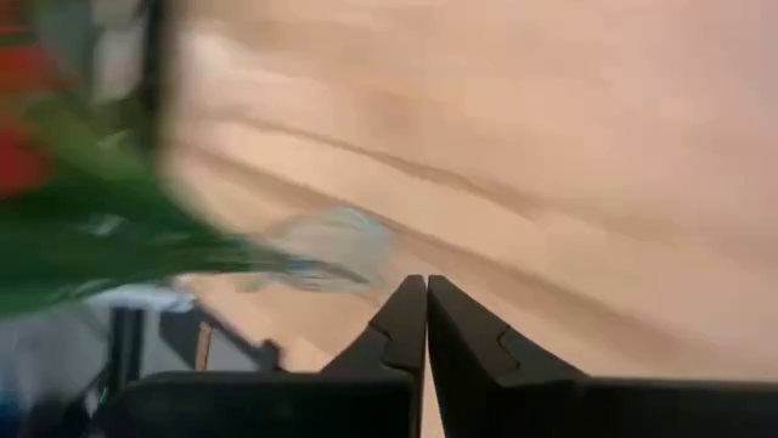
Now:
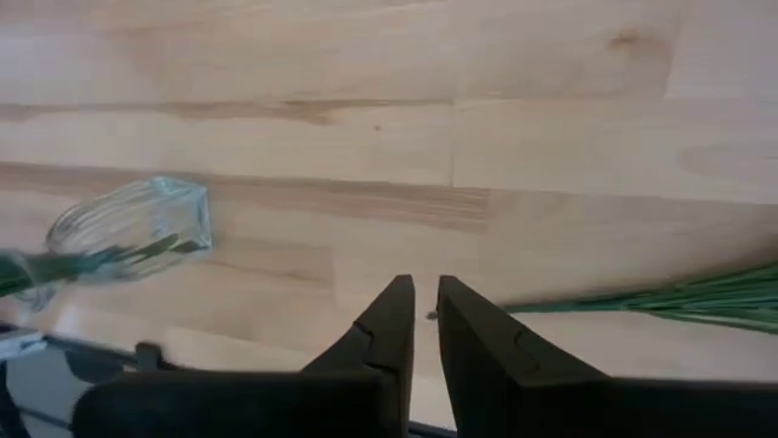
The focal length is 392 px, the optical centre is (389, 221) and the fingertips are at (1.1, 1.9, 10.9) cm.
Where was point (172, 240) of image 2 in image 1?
[349, 267]
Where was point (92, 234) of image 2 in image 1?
[296, 239]
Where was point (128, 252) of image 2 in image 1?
[320, 267]
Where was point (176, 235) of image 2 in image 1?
[352, 264]
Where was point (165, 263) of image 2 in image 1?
[334, 286]
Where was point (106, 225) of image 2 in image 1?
[308, 236]
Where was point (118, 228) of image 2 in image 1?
[315, 242]
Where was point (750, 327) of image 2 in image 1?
out of view
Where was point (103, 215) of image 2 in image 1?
[311, 228]
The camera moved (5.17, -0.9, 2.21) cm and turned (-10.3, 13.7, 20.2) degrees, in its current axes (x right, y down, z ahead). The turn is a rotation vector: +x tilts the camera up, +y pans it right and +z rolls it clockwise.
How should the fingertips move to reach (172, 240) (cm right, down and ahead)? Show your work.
Same point in image 1: (349, 267)
Lens distortion: small
With the camera's turn undone = (349, 267) rotated by (10.3, -13.7, -20.2) degrees = (260, 226)
Shift in x = 260 - 172 = 88 px
Pixels from centre = 260 - 389 = -129 px
Depth = (focal length * move right - pixels from centre * move ahead) / shift = (392 * 5.17 - (-129) * 2.21) / 88 = (2026.64 - (-285.09)) / 88 = 2311.73 / 88 = 26.3 cm
Right of the camera ≈ -14.7 cm
Down from the camera ≈ 1.3 cm
Offset = (right, down, depth) - fingertips = (-14.7, 1.3, 26.3) - (1.1, 1.9, 10.9) = (-15.8, -0.6, 15.4) cm
Between the fingers? no
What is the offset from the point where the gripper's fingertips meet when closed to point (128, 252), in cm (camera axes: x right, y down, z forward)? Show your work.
Same point in image 1: (320, 267)
Lens distortion: small
With the camera's turn undone = (320, 267) rotated by (10.3, -13.7, -20.2) degrees = (230, 238)
Shift in x = 230 - 128 = 102 px
Pixels from centre = 230 - 389 = -159 px
Depth = (focal length * move right - pixels from centre * move ahead) / shift = (392 * 5.17 - (-159) * 2.21) / 102 = (2026.64 - (-351.39)) / 102 = 2378.03 / 102 = 23.3 cm
Right of the camera ≈ -15.7 cm
Down from the camera ≈ 1.9 cm
Offset = (right, down, depth) - fingertips = (-15.7, 1.9, 23.3) - (1.1, 1.9, 10.9) = (-16.8, 0.0, 12.4) cm
Between the fingers? no
